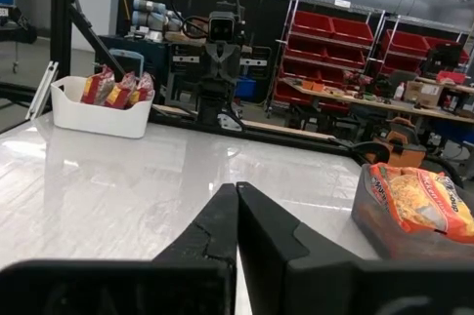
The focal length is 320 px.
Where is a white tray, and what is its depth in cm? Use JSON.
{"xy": [80, 116], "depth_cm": 60.2}
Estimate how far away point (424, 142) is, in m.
3.294
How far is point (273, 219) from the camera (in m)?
0.075
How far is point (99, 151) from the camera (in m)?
0.546
